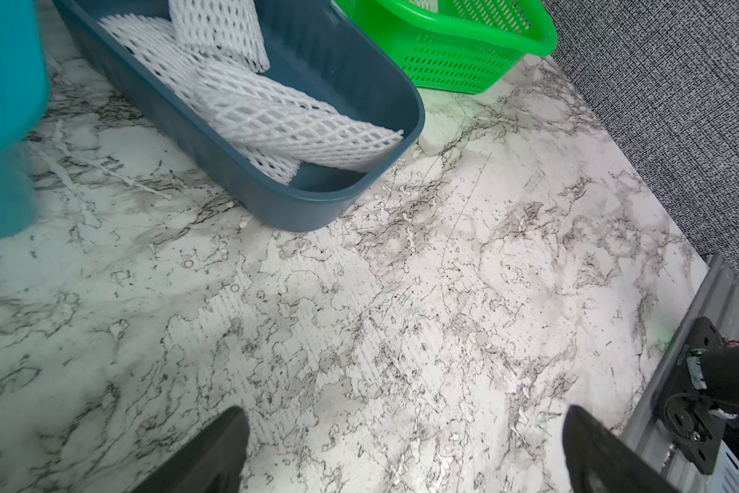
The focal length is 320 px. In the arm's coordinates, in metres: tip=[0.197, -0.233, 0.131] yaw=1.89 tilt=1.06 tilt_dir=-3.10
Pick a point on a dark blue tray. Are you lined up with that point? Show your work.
Dark blue tray: at (326, 60)
Where the gripper would land, going straight down: (309, 430)
Offset right in the picture ≈ -0.029 m, ignoring height (the point only appears right of the landing spot because of the viewpoint)
Offset up in the picture ≈ 0.260 m
Picture right, in the arm's axes = (cos(yaw), sin(yaw)) = (cos(1.89), sin(1.89)) = (-0.314, 0.949)
Picture up, in the arm's axes = (-sin(yaw), cos(yaw)) = (-0.949, -0.314)
Move = offset right · picture right + offset up · picture up = -0.029 · (-0.314, 0.949) + 0.260 · (-0.949, -0.314) = (-0.238, -0.109) m
Target = tip + move = (0.197, -0.233) + (-0.238, -0.109) = (-0.041, -0.342) m
Length of the move = √((-0.238)² + (-0.109)²) = 0.262 m
Lined up (within 0.02 m)? 0.262 ≥ 0.02, so no
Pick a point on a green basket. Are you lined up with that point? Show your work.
Green basket: at (457, 48)
Where the gripper would land, going straight down: (309, 430)
Offset right in the picture ≈ 0.086 m
Offset up in the picture ≈ 0.304 m
Picture right, in the arm's axes = (cos(yaw), sin(yaw)) = (cos(1.89), sin(1.89)) = (-0.314, 0.949)
Picture up, in the arm's axes = (-sin(yaw), cos(yaw)) = (-0.949, -0.314)
Move = offset right · picture right + offset up · picture up = 0.086 · (-0.314, 0.949) + 0.304 · (-0.949, -0.314) = (-0.315, -0.014) m
Target = tip + move = (0.197, -0.233) + (-0.315, -0.014) = (-0.118, -0.247) m
Length of the move = √((-0.315)² + (-0.014)²) = 0.315 m
Lined up (within 0.02 m)? 0.315 ≥ 0.02, so no
